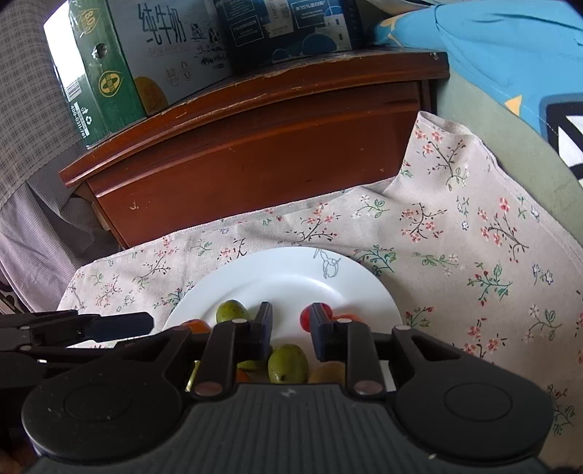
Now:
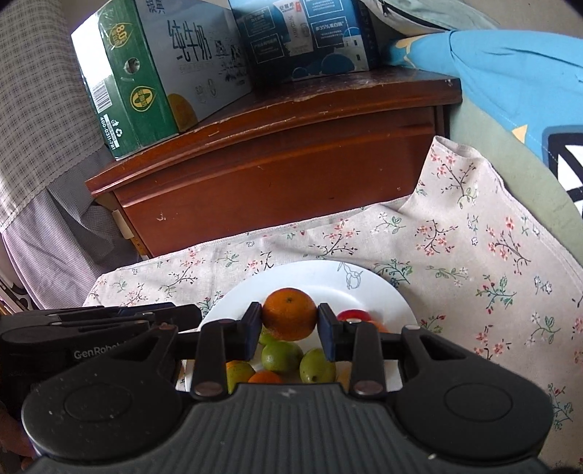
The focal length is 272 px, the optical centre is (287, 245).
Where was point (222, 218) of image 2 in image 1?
[195, 205]
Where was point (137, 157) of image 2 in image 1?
[107, 144]
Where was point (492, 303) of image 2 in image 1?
[485, 294]
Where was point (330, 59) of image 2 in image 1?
[311, 40]
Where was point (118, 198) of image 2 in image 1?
[91, 188]
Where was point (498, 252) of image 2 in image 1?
[492, 238]
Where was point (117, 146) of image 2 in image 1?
[87, 134]
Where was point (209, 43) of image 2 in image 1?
[184, 27]
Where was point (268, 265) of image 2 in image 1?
[241, 253]
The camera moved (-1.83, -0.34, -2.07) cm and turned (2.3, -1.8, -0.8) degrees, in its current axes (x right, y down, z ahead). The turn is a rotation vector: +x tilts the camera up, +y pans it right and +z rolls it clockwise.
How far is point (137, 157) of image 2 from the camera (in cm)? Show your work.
In image 1: (107, 144)
Lens distortion: too large to triangulate
Depth ≈ 27.4 cm
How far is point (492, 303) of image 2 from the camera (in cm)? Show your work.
In image 1: (485, 294)
Lens distortion: too large to triangulate
Depth ≈ 19.1 cm
